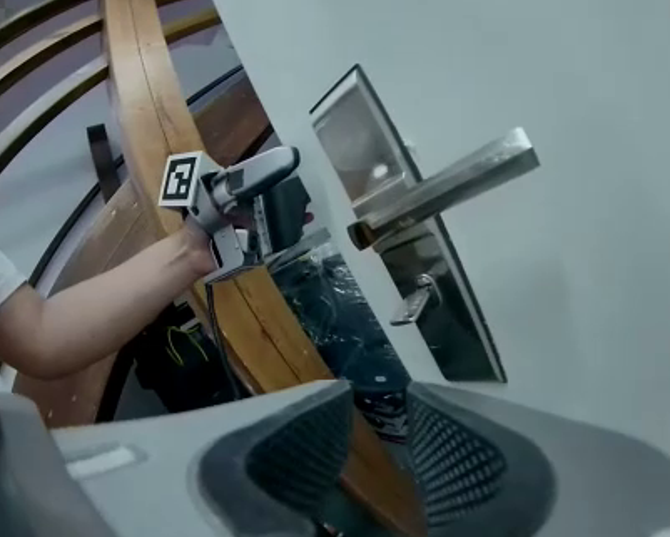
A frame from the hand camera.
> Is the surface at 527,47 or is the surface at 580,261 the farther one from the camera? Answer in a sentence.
Of the surface at 527,47 and the surface at 580,261, the one farther from the camera is the surface at 580,261.
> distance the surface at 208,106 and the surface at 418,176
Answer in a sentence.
The distance from the surface at 208,106 to the surface at 418,176 is 832 millimeters.
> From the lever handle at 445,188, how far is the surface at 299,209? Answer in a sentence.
A straight line from the lever handle at 445,188 to the surface at 299,209 would be 222 millimeters long.
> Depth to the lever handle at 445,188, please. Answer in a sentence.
Relative to the camera, the lever handle at 445,188 sits at a depth of 114 millimeters.
